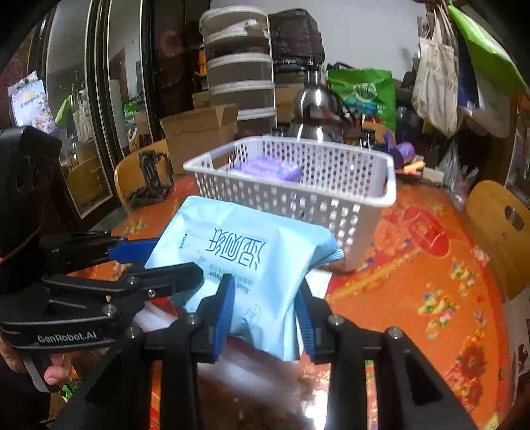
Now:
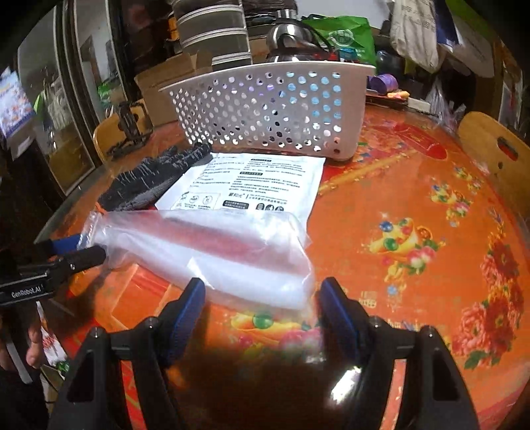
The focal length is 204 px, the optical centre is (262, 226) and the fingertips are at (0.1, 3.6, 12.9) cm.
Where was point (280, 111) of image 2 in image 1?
[297, 217]
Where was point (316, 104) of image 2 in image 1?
[334, 219]
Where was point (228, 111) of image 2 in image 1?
[249, 205]
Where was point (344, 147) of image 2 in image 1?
[350, 264]
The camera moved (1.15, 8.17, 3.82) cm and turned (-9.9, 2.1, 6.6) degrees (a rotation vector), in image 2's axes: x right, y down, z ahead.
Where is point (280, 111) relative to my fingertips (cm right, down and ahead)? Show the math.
Same point in image 1: (297, 217)
Lens distortion: too large to triangulate
Estimated depth ≈ 19.5 cm
Right of the camera ≈ 1.9 cm
Down from the camera ≈ -12.5 cm
Offset = (right, down, depth) - fingertips = (1.9, -12.5, 19.5) - (0.1, 3.6, 12.9) = (1.8, -16.1, 6.6) cm
Between the fingers? no
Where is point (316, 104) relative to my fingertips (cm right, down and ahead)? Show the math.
Same point in image 1: (334, 219)
Lens distortion: too large to triangulate
Estimated depth ≈ 17.2 cm
Right of the camera ≈ 5.4 cm
Down from the camera ≈ -12.4 cm
Offset = (right, down, depth) - fingertips = (5.4, -12.4, 17.2) - (0.1, 3.6, 12.9) = (5.3, -16.0, 4.3) cm
Between the fingers? no
